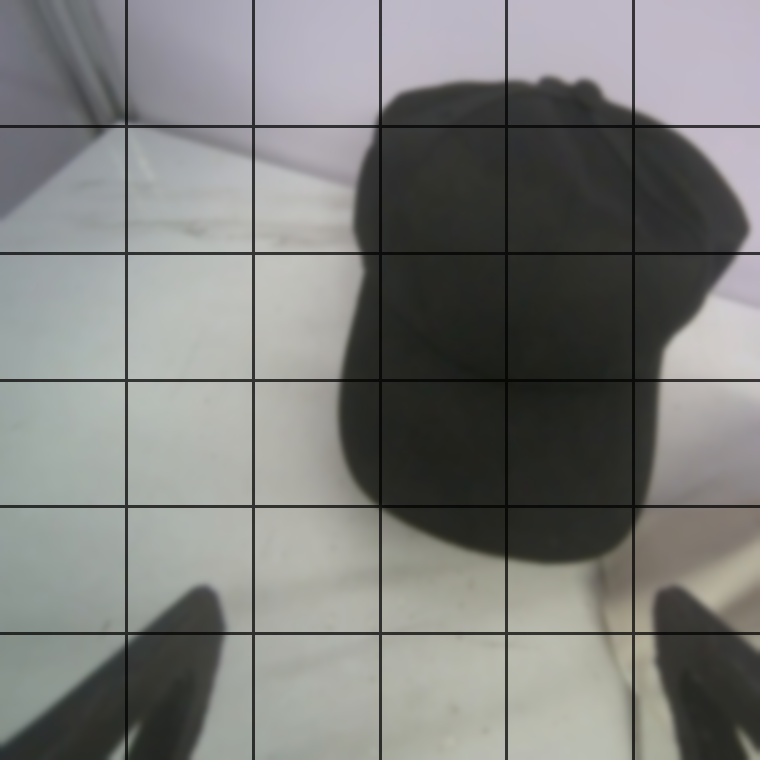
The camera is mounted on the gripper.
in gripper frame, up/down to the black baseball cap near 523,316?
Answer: up: 1.4 centimetres
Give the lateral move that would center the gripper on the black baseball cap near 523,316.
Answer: right: 3.8 centimetres
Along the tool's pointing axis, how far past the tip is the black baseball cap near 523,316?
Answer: 12.9 centimetres
